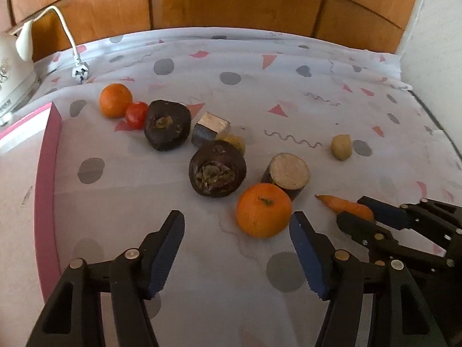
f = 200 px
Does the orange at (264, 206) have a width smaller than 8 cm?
yes
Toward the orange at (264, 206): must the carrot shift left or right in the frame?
left
